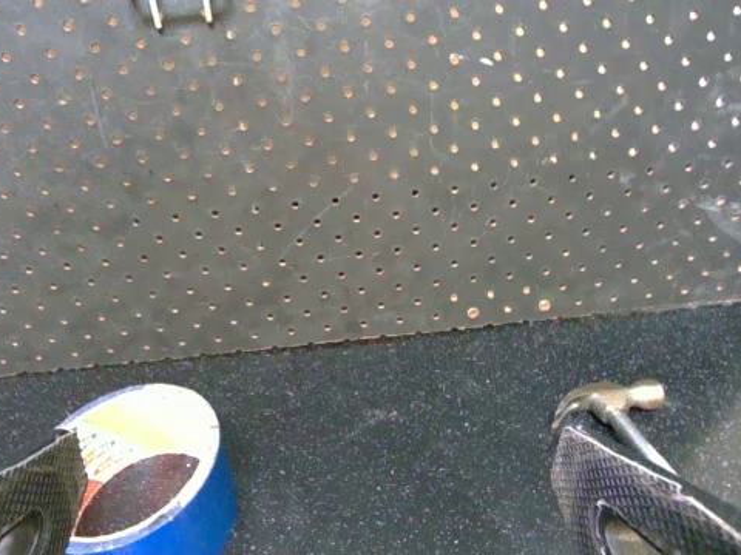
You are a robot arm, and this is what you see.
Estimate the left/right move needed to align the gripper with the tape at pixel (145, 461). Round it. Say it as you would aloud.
Ten centimetres left.
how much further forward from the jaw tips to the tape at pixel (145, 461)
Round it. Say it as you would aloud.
Twelve centimetres.
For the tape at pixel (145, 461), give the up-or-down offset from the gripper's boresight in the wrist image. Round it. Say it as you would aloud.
Fifteen centimetres down.
